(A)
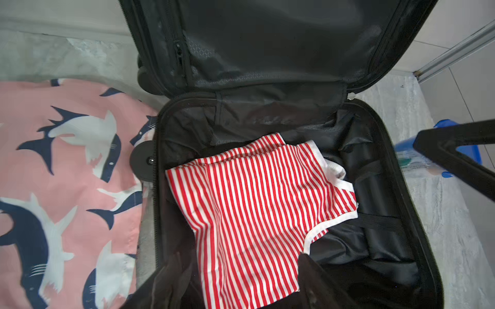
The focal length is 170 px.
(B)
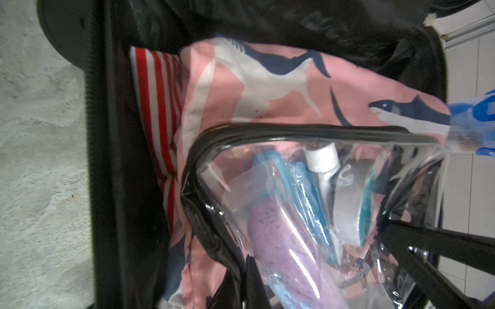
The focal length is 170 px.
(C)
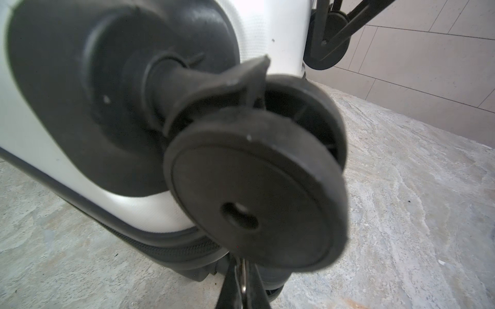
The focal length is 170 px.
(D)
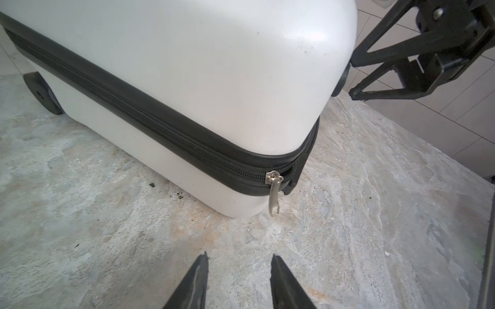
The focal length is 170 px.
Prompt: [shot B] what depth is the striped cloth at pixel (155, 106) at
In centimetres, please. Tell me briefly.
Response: 10.6 cm from the camera.

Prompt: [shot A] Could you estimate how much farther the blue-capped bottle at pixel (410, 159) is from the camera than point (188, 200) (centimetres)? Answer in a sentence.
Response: Depth difference is 7.7 cm.

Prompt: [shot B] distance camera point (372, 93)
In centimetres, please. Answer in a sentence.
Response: It's about 15.9 cm away.

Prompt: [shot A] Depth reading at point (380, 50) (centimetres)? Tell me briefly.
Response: 27.3 cm.

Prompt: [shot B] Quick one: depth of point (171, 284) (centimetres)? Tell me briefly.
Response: Roughly 10.7 cm.

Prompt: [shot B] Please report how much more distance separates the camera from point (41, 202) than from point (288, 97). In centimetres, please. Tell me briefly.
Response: 2.1 cm, approximately.

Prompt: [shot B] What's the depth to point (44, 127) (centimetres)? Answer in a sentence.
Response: I'd estimate 14.1 cm.

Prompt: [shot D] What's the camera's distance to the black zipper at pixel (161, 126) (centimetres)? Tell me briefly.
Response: Roughly 13.7 cm from the viewpoint.

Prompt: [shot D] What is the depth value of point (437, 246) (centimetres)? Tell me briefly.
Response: Roughly 27.0 cm.

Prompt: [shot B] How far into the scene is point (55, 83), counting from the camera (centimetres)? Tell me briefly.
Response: Approximately 14.3 cm.

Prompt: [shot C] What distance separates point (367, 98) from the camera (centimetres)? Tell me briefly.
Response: Around 58.8 cm.

